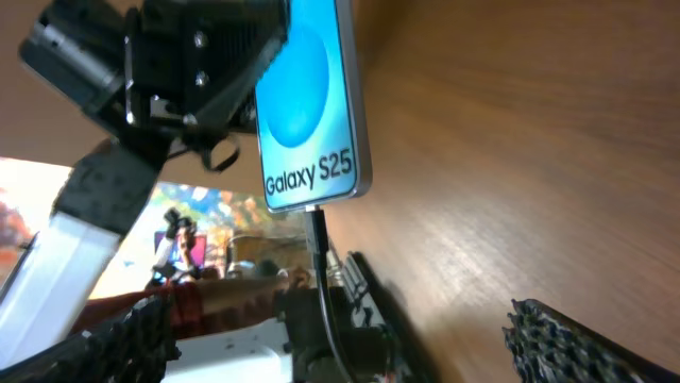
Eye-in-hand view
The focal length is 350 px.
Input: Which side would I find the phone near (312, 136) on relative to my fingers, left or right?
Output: left
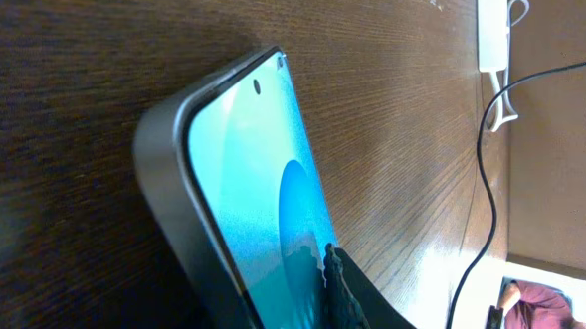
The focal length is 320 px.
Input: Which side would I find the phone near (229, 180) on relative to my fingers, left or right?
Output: left
